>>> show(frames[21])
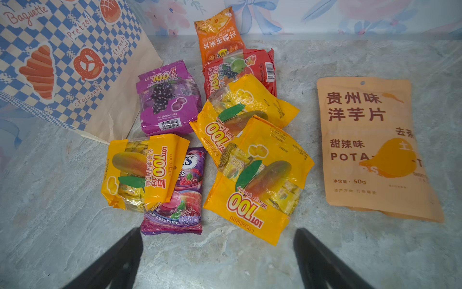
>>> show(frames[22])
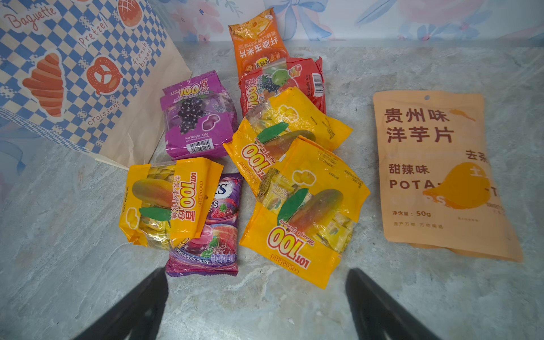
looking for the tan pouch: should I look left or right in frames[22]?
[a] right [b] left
[a] right
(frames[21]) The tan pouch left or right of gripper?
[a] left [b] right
[b] right
